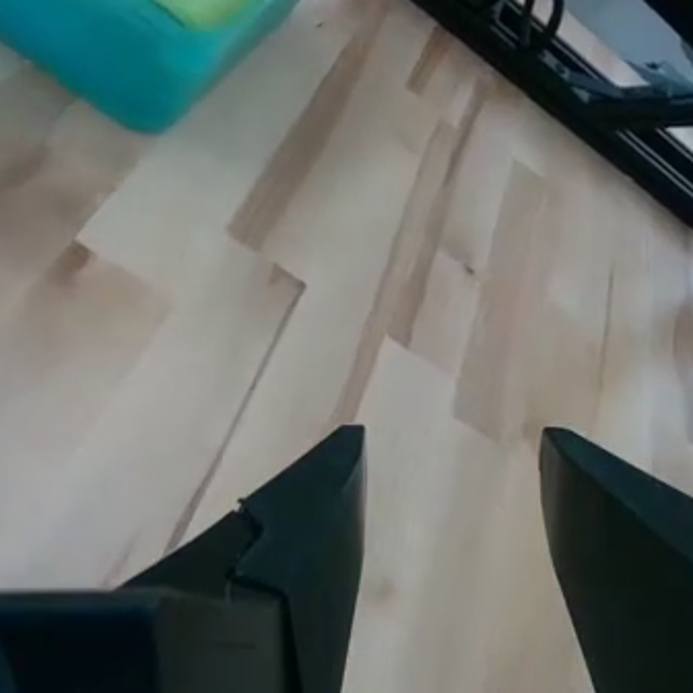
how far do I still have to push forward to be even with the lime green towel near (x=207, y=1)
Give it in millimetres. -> Still 196 mm.
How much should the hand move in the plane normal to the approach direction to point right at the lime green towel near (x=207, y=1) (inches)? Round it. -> Go 3 in to the left and 4 in up.
